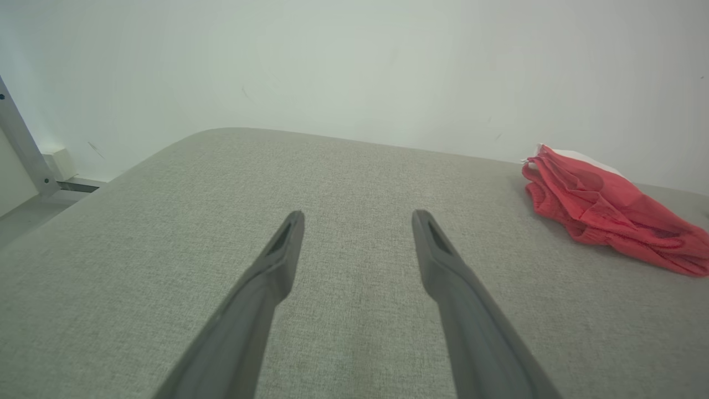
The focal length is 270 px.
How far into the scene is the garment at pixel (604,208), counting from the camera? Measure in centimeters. Roughly 24.9 centimeters.
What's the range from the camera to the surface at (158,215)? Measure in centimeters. Depth: 25.9 centimeters.
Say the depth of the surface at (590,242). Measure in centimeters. Close to 26.0 centimeters.
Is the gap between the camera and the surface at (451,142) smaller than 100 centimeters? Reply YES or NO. YES
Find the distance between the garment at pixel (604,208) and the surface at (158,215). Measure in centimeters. Around 43.5 centimeters, point to point.
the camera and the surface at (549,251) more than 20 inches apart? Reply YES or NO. NO
